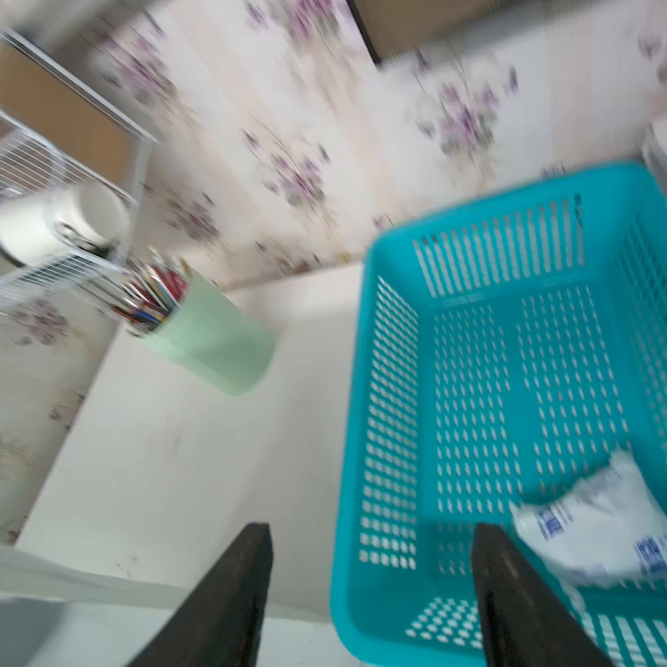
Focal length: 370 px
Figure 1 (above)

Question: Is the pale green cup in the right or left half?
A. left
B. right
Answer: A

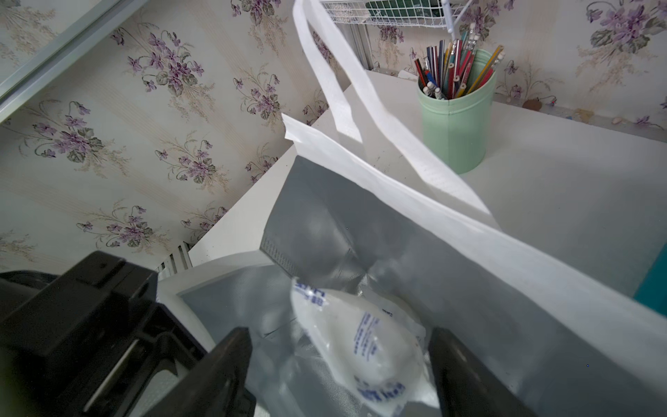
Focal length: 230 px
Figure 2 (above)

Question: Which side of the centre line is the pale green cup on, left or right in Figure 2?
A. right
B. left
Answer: A

